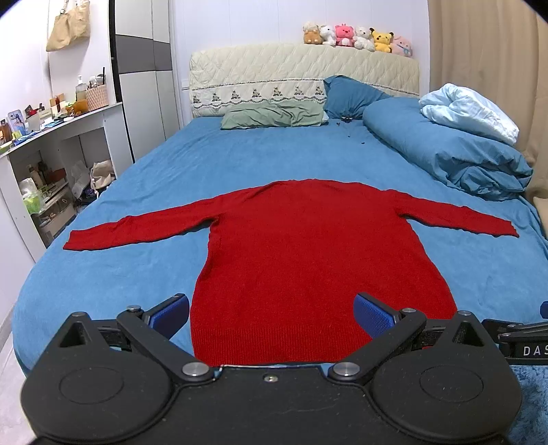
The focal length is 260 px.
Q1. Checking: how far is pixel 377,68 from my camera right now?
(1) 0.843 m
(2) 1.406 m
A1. (2)

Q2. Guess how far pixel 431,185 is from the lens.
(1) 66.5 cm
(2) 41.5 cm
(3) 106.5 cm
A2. (1)

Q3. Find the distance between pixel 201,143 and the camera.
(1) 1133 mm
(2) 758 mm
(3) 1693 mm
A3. (1)

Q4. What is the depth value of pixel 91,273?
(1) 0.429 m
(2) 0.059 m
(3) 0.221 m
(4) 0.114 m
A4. (1)

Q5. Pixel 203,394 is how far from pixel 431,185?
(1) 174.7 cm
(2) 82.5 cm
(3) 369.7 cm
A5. (2)

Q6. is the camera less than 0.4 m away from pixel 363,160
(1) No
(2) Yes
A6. (1)

